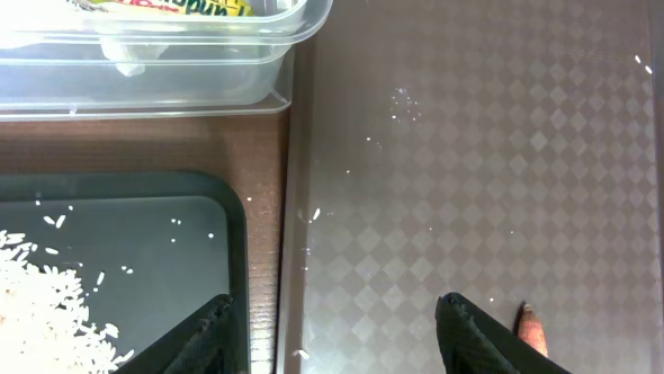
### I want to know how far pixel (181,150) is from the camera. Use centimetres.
Around 20.4 cm.

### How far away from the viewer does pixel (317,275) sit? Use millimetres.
Roughly 216 mm.

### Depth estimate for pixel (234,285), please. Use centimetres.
Somewhere near 20.4 cm.

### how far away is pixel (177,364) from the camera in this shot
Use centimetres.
Approximately 6.4 cm.

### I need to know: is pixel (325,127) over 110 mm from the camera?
Yes

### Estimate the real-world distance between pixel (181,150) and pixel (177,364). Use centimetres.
The distance is about 15.9 cm.

